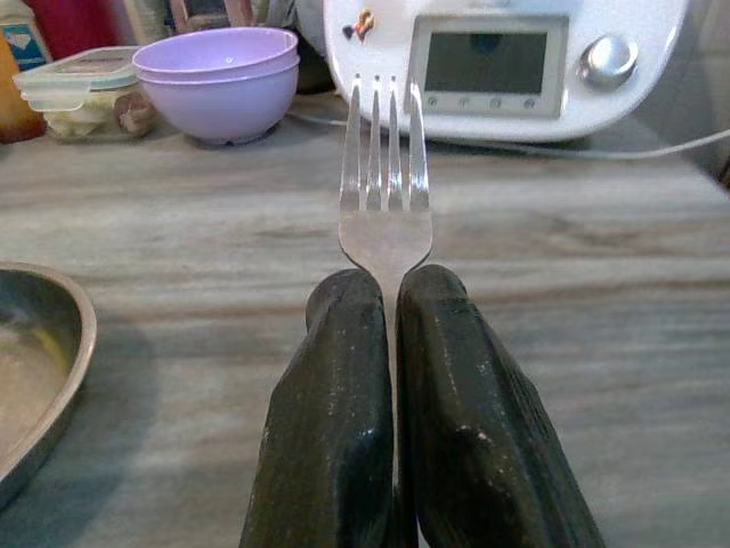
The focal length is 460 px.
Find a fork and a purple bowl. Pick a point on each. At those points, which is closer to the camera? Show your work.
Fork: pixel (386, 234), depth: about 11.7 cm
Purple bowl: pixel (224, 111), depth: about 38.8 cm
Depths: 11.7 < 38.8
Answer: fork
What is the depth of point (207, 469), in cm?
16.3
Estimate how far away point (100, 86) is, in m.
0.410
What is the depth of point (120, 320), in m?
0.229
